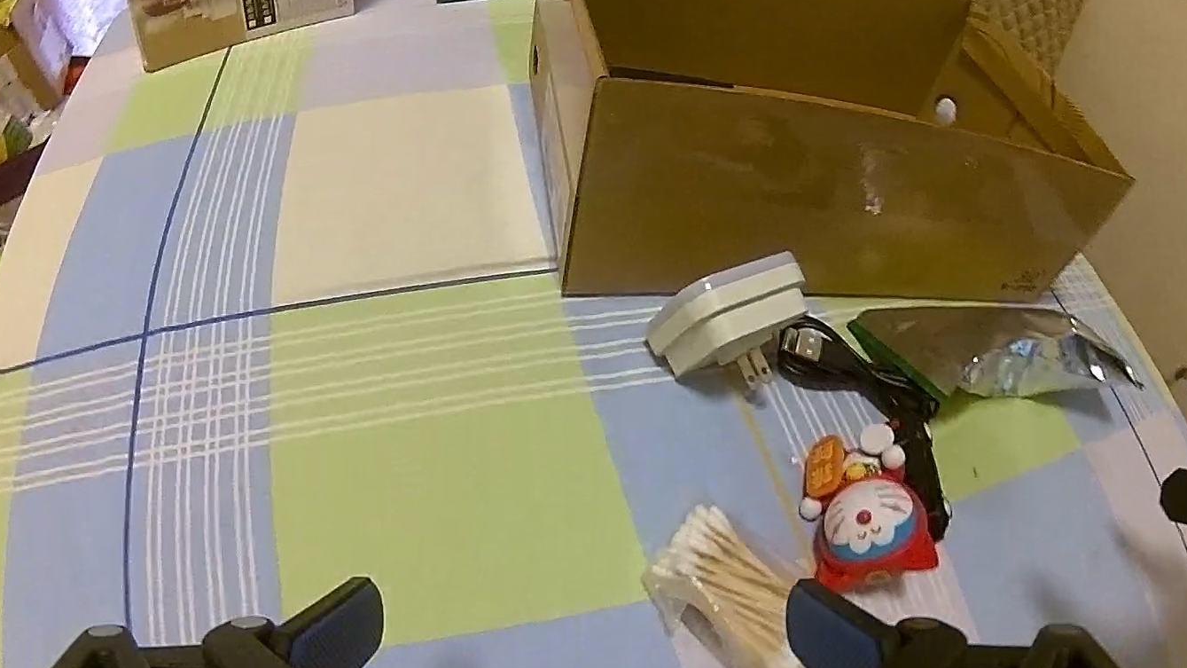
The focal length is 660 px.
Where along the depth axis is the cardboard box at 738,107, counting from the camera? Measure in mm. The cardboard box at 738,107 appears at a camera distance of 230 mm.
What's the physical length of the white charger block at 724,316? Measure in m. The overall length of the white charger block at 724,316 works out to 0.073 m.
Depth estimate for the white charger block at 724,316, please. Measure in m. Looking through the camera, the white charger block at 724,316 is about 0.264 m away.
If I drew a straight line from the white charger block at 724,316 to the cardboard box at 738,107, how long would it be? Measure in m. The vector from the white charger block at 724,316 to the cardboard box at 738,107 has a length of 0.085 m.
